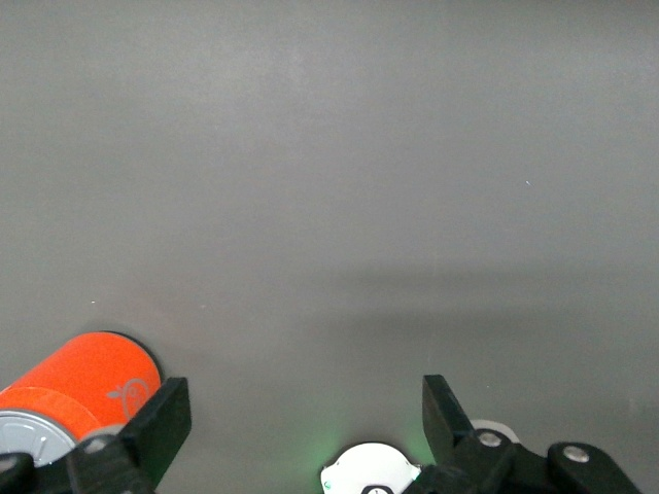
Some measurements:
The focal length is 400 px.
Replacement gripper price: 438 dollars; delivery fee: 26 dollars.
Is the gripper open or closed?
The gripper is open.
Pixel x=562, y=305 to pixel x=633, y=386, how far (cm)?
20.5
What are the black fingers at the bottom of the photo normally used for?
Gripping and holding objects
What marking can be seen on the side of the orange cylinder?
It has a pale, curly swirl design on its side.
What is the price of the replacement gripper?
438 dollars
